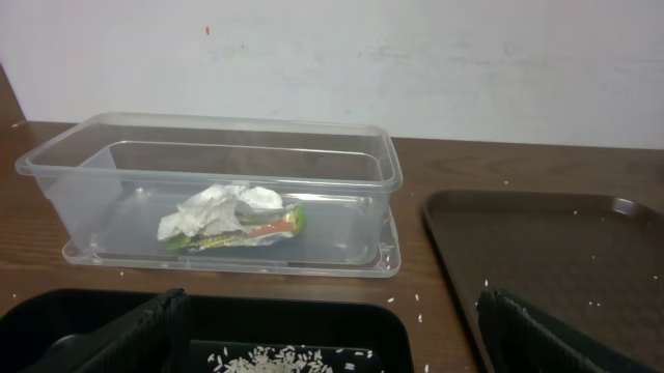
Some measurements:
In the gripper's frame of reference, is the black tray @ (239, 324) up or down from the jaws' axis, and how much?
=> Go 13.1 cm down.
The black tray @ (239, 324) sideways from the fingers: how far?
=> Around 7.1 cm to the left.
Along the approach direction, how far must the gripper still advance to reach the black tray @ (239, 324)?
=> It's 10.9 cm.
